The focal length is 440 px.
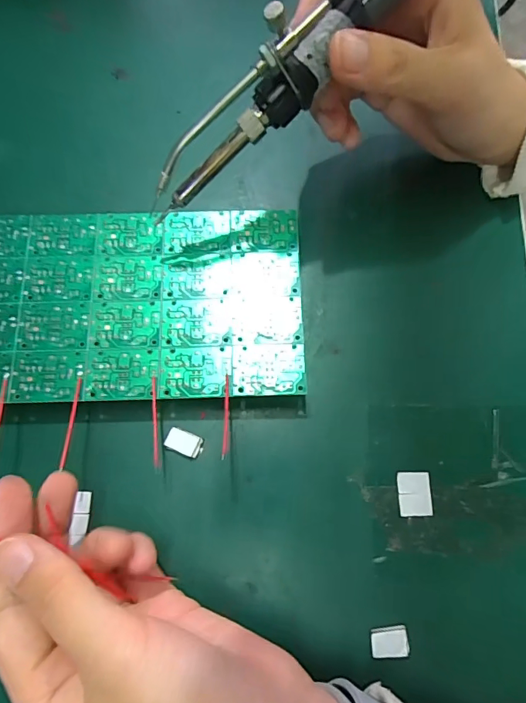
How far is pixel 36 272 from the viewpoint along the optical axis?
23.0 centimetres

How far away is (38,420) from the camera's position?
21.7 centimetres

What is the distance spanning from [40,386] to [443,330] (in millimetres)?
204

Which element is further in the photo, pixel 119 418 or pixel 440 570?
pixel 119 418

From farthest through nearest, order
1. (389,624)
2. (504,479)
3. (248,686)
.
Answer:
(504,479)
(389,624)
(248,686)

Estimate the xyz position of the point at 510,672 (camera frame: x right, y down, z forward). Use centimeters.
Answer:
(10.5, 13.6, 17.5)

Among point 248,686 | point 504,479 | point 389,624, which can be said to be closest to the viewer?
point 248,686

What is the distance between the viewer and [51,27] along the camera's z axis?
1.023ft

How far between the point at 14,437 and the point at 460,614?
0.224 meters

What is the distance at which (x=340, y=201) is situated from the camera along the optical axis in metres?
0.266

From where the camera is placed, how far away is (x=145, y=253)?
0.768 feet

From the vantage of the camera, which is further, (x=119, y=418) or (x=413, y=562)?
(x=119, y=418)

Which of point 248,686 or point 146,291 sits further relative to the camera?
point 146,291

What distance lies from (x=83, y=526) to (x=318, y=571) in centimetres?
11.0

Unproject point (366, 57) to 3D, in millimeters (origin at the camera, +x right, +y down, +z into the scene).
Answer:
(41, -115, 186)

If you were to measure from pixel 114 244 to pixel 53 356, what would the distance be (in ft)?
0.217

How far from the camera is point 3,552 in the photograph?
14.1cm

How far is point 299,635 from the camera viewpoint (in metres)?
0.177

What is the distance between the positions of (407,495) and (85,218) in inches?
8.47

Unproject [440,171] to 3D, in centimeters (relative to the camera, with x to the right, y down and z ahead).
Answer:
(10.2, -10.3, 26.5)

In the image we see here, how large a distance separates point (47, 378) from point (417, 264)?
0.202 m

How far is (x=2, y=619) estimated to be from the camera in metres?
0.138

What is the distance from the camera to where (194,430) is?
21.4cm
